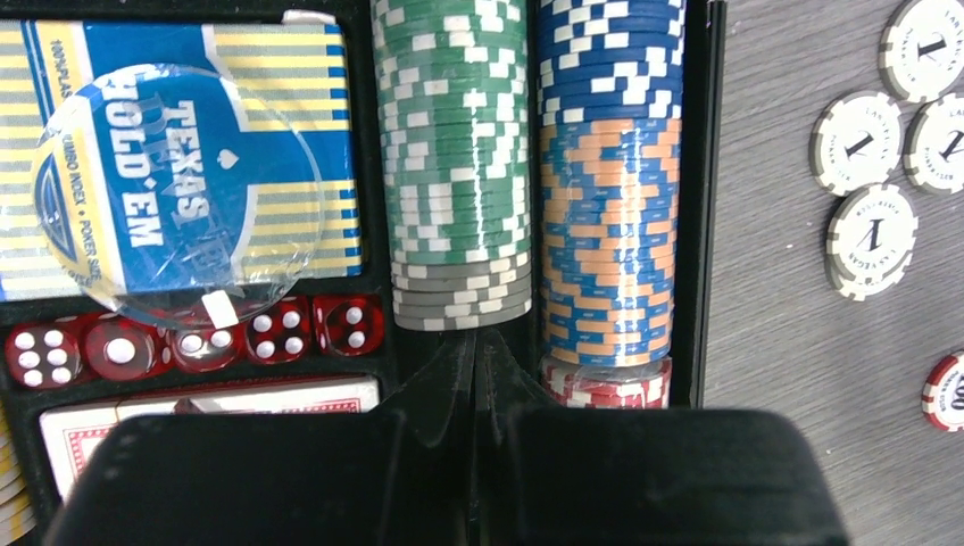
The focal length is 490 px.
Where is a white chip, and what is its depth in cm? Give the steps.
Pixel: (855, 139)
Edge pixels: (841, 99), (870, 183)
Size in pixels = sqrt((870 - 841)^2 + (183 - 99)^2) = 89 px
Actual size: about 3.6 cm
Distance from the camera = focal length * actual size / size in pixels = 490 * 3.6 / 89 = 19.8 cm
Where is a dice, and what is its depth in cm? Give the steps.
Pixel: (279, 329)
Edge pixels: (246, 331), (310, 331)
Size in pixels = 310 - 246 = 64 px
Actual size: about 1.7 cm
Distance from the camera = focal length * actual size / size in pixels = 490 * 1.7 / 64 = 13.0 cm
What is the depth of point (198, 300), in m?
0.126
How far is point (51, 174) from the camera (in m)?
0.114
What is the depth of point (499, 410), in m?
0.079
